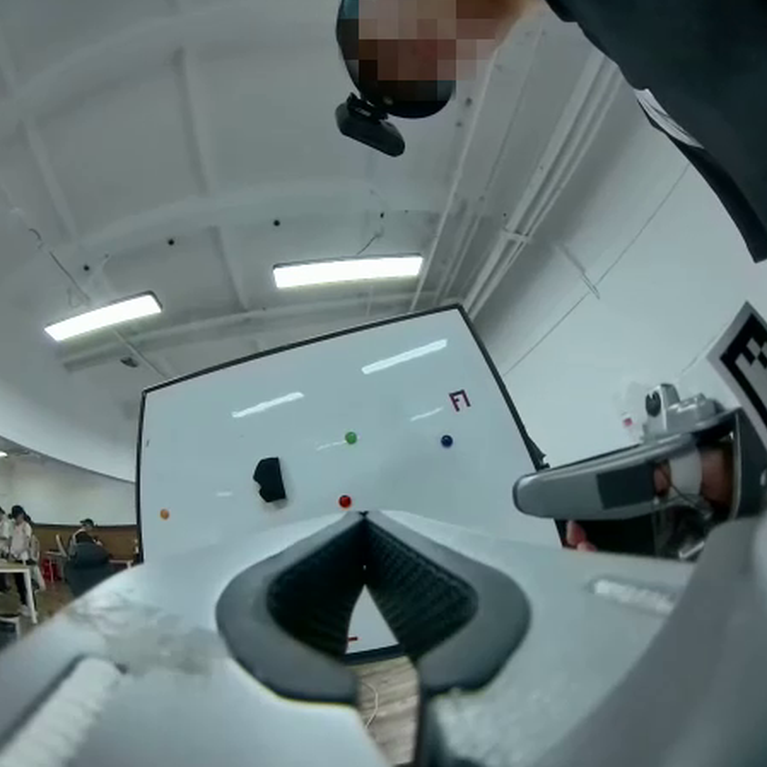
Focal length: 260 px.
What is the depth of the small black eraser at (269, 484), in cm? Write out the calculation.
Real span ~ 11.7 cm
Opposite edges: (264, 457), (273, 503)
Span in the image = sqrt((273 - 264)**2 + (503 - 457)**2) = 47 px
Depth = focal length * real span / span in the image = 260 * 11.7 / 47 = 64.7 cm
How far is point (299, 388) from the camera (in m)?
0.757
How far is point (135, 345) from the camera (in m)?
2.864
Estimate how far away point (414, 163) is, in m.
1.943
